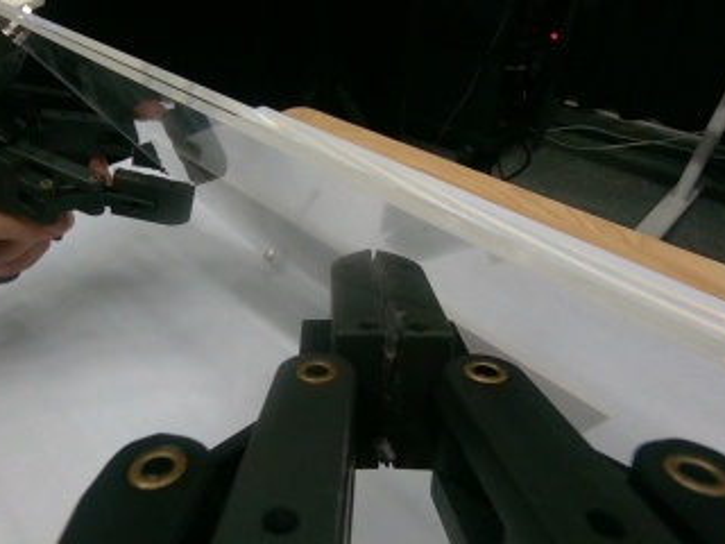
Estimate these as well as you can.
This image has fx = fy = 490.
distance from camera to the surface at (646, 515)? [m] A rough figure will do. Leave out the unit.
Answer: 0.05
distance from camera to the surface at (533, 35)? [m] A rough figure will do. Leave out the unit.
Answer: 1.62
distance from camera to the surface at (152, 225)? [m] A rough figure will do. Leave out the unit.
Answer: 0.42
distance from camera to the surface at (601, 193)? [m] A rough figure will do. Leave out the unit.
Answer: 1.65
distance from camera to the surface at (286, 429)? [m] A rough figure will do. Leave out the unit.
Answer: 0.06
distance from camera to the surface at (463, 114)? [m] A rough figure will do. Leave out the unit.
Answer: 1.55
